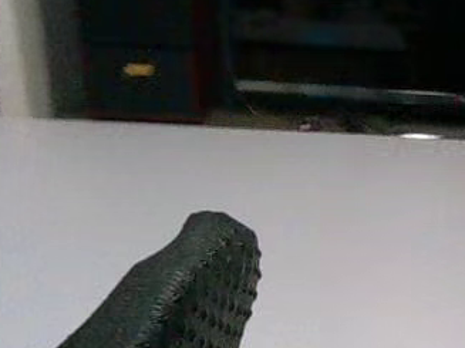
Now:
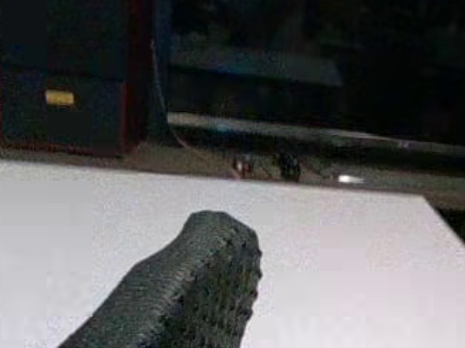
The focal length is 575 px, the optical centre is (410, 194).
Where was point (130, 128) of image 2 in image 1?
[204, 95]
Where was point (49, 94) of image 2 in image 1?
[131, 67]
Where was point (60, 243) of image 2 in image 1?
[131, 185]
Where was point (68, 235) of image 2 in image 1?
[139, 178]
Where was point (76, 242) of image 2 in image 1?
[145, 183]
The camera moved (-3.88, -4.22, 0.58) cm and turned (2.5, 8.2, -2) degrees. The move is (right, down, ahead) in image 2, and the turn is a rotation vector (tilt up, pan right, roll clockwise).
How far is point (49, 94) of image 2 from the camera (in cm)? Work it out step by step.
In image 1: (131, 67)
Lens distortion: small
With the camera's turn undone = (131, 67) rotated by (-2.5, -8.2, 2) degrees = (29, 72)
Disparity in y = 72 − 94 = -22 px
Pixels from centre = 72 − 194 = -122 px
Depth = (focal length × move down − pixels from centre × move ahead) ÷ disparity = (575 × (-4.22) − (-122) × 0.58) ÷ (-22) = (-2426.5 − (-70.76)) ÷ (-22) = -2355.74 ÷ (-22) = 107.1 cm
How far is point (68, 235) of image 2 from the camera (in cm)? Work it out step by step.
In image 1: (139, 178)
Lens distortion: small
With the camera's turn undone = (139, 178) rotated by (-2.5, -8.2, 2) degrees = (31, 191)
Disparity in y = 191 − 235 = -44 px
Pixels from centre = 191 − 194 = -3 px
Depth = (focal length × move down − pixels from centre × move ahead) ÷ disparity = (575 × (-4.22) − (-3) × 0.58) ÷ (-44) = (-2426.5 − (-1.74)) ÷ (-44) = -2424.76 ÷ (-44) = 55.1 cm
